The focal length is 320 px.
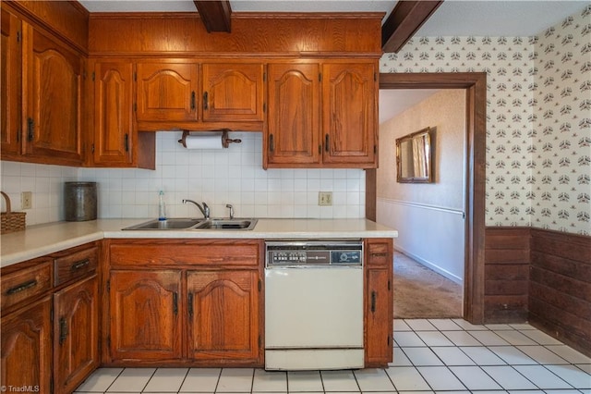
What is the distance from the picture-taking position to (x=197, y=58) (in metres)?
2.20

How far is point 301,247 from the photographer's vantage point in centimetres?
192

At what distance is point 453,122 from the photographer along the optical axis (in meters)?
3.85

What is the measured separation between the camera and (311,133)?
7.29 ft

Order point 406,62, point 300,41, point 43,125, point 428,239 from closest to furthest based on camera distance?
point 43,125, point 300,41, point 406,62, point 428,239

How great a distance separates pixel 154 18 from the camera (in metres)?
2.19

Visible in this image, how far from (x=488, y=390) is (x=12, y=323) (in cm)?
235

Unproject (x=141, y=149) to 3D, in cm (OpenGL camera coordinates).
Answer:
(-110, 34, -231)

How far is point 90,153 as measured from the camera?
221 centimetres

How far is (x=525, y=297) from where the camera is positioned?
270 cm

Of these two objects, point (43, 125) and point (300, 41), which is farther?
point (300, 41)

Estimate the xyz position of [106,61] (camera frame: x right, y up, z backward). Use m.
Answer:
(-1.29, 0.92, -2.20)

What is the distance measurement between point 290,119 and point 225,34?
2.37 feet

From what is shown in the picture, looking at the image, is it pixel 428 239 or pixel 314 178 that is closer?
pixel 314 178

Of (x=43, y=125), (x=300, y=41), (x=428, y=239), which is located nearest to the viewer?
(x=43, y=125)

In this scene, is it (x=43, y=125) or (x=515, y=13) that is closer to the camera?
(x=43, y=125)

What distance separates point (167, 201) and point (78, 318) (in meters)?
1.02

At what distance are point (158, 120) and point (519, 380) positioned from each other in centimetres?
278

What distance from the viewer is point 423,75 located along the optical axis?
105 inches

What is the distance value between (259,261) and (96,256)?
95cm

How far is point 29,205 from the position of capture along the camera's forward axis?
207cm

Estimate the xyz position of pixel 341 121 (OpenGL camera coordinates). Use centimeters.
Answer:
(31, 52, -223)

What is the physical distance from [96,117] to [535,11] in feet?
10.3
